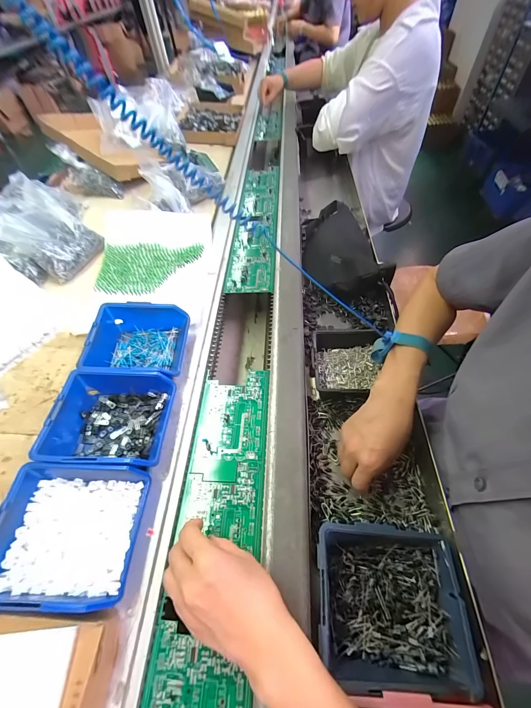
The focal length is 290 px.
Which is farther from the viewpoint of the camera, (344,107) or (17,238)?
(344,107)

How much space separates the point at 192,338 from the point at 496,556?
425 mm

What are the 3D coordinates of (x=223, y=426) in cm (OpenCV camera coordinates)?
(-5.7, 9.8, 38.9)

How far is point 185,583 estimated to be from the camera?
9.31 inches

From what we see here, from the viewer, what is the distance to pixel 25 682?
0.728 feet

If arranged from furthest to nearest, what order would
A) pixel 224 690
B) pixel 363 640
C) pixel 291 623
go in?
pixel 363 640, pixel 224 690, pixel 291 623

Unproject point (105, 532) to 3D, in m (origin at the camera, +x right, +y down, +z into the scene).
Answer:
(-0.167, 0.186, 0.301)

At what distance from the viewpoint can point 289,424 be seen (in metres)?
0.375

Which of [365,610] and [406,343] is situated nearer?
[365,610]

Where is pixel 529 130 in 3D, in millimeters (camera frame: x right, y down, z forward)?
(1307, -1107, 1430)

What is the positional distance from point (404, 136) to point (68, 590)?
47.27 inches

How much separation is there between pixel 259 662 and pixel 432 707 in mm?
151

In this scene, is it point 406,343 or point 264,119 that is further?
point 264,119

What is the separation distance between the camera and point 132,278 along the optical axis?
1.839ft

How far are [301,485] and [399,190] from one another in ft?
3.514

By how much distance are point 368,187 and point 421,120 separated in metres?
0.205

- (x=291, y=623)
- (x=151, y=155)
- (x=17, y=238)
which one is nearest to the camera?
(x=291, y=623)

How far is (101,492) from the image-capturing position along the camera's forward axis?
32.5cm

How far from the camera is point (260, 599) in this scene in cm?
22.5

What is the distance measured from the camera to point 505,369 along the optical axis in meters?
0.237

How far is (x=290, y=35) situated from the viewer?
1375 mm

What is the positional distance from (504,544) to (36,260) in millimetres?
759

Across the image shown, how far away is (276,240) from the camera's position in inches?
24.16
